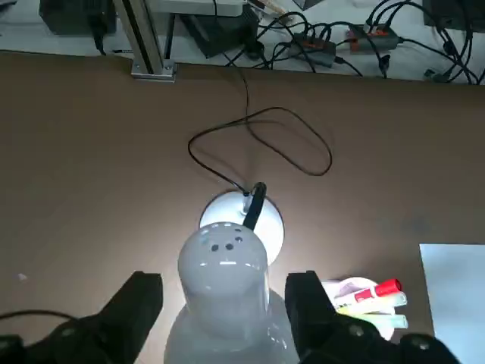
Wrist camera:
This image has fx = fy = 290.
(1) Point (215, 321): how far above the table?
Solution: 31 cm
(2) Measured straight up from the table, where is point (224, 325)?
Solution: 31 cm
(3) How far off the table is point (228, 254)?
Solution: 33 cm
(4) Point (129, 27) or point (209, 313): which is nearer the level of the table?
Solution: point (129, 27)
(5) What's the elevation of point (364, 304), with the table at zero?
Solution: 8 cm
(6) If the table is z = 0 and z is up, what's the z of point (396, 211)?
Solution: 0 cm
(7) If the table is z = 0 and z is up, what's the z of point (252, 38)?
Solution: 2 cm
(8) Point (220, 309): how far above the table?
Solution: 32 cm
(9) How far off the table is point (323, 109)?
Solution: 0 cm
